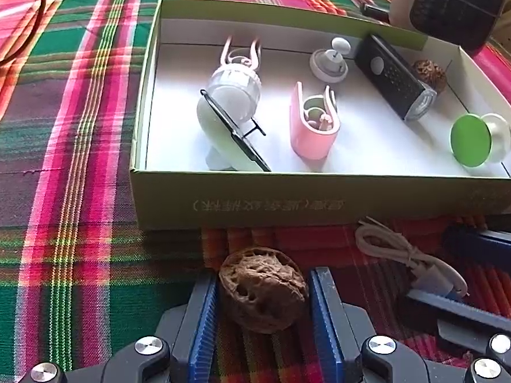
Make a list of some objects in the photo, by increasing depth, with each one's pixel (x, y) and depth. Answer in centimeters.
1. white charging cable: [375, 239], 15.1 cm
2. pink plastic holder: [314, 121], 18.2 cm
3. white suction cup: [330, 66], 21.0 cm
4. black remote control: [395, 80], 21.3 cm

